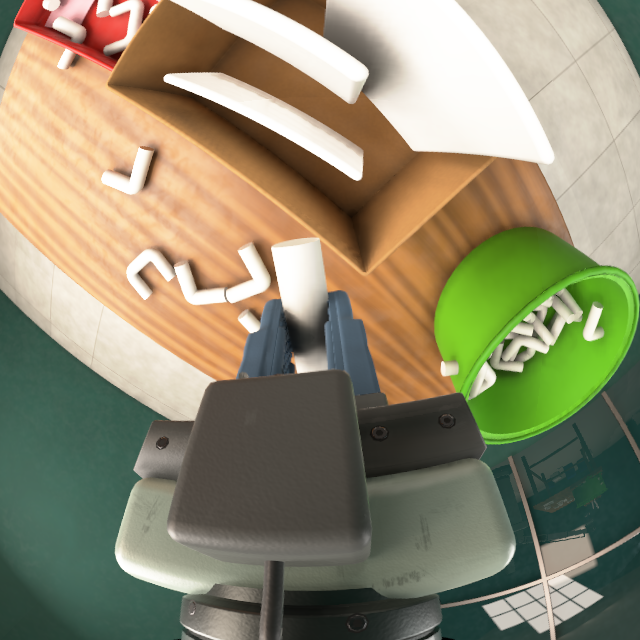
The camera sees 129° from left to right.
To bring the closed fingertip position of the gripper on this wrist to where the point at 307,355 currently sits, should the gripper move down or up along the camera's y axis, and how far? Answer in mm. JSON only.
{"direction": "down", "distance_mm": 21}

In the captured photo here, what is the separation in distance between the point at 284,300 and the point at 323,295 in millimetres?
19

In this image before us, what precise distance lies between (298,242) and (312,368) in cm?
6.6

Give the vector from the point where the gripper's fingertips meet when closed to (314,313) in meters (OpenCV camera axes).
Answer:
(0.003, -0.001, -0.020)

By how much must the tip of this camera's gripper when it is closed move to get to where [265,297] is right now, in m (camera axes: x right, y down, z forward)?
(-0.104, -0.043, 0.406)

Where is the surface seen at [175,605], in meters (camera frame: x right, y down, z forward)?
(-1.017, 2.010, 1.075)

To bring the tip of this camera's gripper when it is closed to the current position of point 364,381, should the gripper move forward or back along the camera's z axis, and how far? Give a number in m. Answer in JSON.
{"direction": "back", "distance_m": 0.065}

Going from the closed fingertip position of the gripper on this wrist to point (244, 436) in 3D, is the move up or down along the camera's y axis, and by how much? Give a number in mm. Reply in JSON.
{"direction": "down", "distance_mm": 22}

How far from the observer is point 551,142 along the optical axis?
0.838 m

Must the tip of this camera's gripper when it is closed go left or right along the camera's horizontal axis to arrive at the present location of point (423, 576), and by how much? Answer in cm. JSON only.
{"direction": "right", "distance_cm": 2.5}

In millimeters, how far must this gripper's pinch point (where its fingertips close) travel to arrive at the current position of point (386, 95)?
217

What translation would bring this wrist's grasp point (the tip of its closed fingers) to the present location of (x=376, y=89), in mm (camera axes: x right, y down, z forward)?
(59, -215, 44)

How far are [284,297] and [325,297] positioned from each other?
0.020 meters

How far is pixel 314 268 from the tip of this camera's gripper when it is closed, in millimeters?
35

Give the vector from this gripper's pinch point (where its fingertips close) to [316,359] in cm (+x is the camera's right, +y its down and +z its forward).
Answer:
(0.4, 2.3, -1.1)

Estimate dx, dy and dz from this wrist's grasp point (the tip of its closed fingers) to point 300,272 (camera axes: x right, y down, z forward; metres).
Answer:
(-0.003, -0.020, -0.030)

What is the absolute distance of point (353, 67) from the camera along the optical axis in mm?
106

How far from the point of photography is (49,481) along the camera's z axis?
107.3 cm

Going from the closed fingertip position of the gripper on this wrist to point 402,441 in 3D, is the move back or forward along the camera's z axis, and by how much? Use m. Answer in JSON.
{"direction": "back", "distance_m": 0.096}

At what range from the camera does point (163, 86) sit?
0.807 feet
